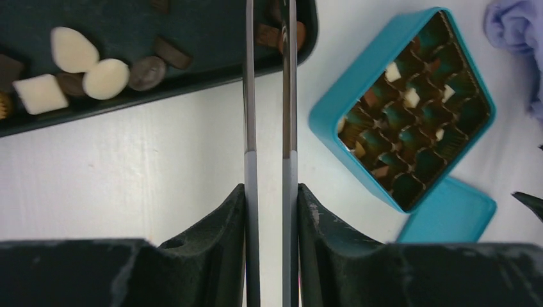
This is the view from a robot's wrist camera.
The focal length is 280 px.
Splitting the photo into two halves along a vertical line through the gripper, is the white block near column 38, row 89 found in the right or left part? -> Left
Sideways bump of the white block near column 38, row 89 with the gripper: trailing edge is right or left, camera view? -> Right
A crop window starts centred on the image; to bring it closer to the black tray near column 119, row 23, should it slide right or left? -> Left
